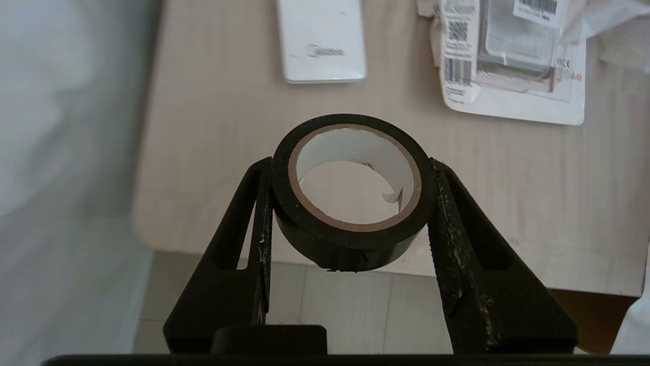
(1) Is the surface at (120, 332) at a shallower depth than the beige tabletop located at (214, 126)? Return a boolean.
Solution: false
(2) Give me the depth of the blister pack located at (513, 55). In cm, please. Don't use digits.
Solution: twenty-two centimetres
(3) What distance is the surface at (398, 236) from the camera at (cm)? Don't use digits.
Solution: nine centimetres
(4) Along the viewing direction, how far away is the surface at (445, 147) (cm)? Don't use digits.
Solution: twenty-three centimetres
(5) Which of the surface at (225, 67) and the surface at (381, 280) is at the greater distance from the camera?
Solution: the surface at (381, 280)
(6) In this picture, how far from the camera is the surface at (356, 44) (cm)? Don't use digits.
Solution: twenty centimetres
